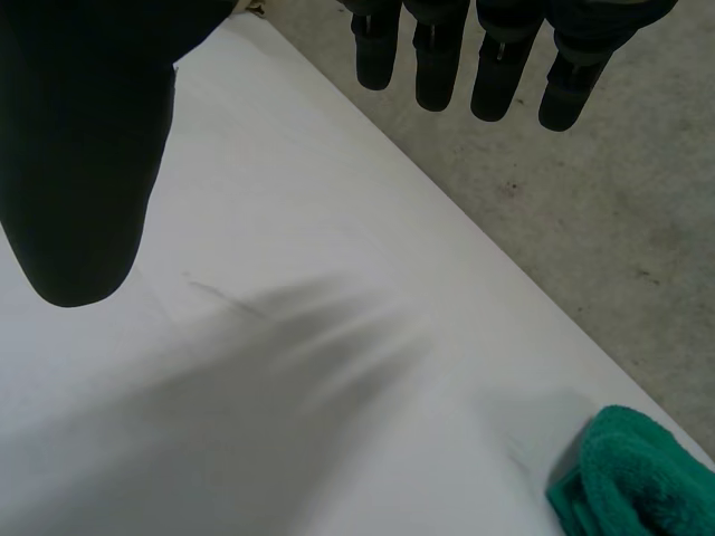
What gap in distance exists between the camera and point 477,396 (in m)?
0.313

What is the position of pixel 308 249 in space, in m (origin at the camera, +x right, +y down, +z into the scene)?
(-0.032, -0.011, 0.320)

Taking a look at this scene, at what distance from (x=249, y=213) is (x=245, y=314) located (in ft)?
0.313

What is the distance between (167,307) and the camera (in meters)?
0.210

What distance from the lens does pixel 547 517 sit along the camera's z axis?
26.3 centimetres

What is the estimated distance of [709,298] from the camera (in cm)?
53.1

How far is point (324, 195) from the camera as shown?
40.1 centimetres

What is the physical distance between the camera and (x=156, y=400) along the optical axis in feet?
0.573

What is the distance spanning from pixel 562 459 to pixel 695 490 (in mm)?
112

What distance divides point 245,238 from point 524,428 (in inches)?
9.49

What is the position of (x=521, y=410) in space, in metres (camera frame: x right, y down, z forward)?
(0.129, 0.113, 0.337)

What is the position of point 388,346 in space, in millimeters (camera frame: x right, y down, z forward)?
(23, 55, 293)

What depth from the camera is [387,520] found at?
19.7 cm

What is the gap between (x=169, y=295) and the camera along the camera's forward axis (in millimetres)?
216

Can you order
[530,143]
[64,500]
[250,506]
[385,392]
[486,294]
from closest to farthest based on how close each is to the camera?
[64,500] < [250,506] < [385,392] < [486,294] < [530,143]

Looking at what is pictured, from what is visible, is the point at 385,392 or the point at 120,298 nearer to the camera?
the point at 120,298

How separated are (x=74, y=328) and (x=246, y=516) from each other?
10.0 centimetres

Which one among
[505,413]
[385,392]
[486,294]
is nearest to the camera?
[385,392]

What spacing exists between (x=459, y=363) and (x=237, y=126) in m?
0.280

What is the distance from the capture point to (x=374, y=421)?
237mm

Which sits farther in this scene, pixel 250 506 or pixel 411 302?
pixel 411 302

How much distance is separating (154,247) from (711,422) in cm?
67.0
